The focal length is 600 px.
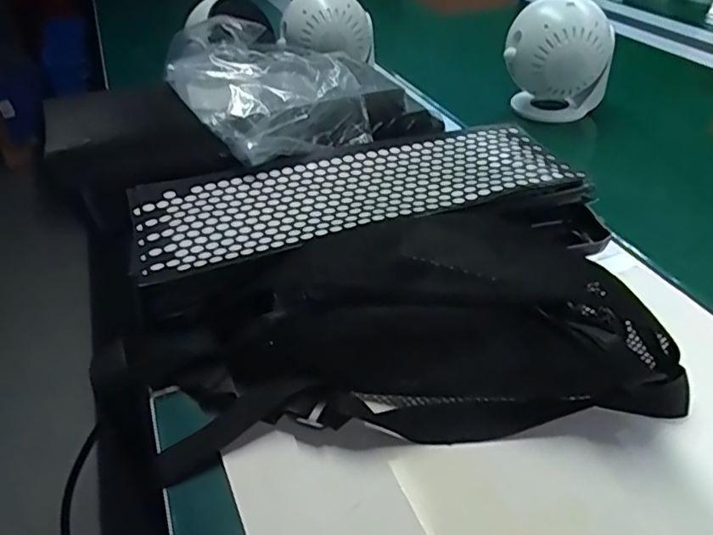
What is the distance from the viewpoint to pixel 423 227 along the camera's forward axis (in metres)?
0.436

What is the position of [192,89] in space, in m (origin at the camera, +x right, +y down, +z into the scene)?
(-0.155, -0.168, 0.564)

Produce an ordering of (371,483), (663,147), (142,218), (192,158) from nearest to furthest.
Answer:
1. (371,483)
2. (142,218)
3. (192,158)
4. (663,147)

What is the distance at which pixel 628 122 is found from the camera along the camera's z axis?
2.689ft

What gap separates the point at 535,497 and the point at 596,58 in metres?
0.526

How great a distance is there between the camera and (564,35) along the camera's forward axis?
0.645 meters

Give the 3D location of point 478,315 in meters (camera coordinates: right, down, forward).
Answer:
(0.075, 0.030, 0.367)

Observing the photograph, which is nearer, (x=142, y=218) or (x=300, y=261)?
(x=300, y=261)

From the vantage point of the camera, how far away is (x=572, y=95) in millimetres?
717

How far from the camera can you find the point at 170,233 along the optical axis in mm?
463

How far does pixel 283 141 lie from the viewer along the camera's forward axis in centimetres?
53.0

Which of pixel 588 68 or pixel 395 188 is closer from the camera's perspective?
pixel 395 188

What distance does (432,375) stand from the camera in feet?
1.224

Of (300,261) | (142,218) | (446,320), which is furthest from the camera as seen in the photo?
(142,218)

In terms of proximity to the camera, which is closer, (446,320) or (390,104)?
(446,320)

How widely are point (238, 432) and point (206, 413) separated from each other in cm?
2.7

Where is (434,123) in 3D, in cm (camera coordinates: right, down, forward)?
(7.9, -14.6, 60.6)

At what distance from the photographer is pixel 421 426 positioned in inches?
13.92

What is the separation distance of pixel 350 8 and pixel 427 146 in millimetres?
269

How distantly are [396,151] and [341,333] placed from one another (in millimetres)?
232

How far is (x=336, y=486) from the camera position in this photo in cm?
33.2

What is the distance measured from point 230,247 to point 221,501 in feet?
0.610

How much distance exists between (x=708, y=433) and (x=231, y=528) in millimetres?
277
